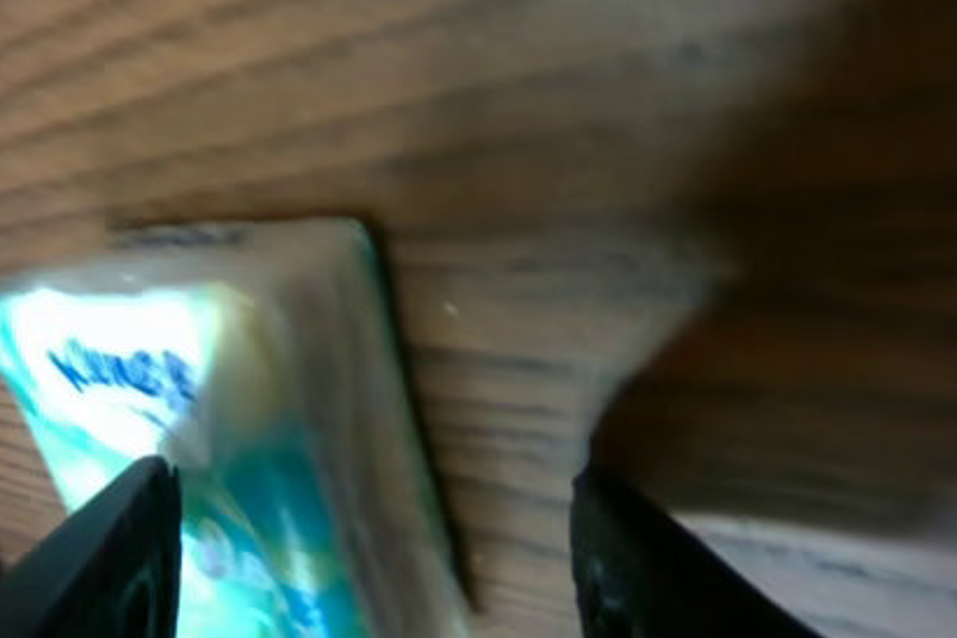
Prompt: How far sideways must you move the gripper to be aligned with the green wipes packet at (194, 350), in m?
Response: 0.022 m left.

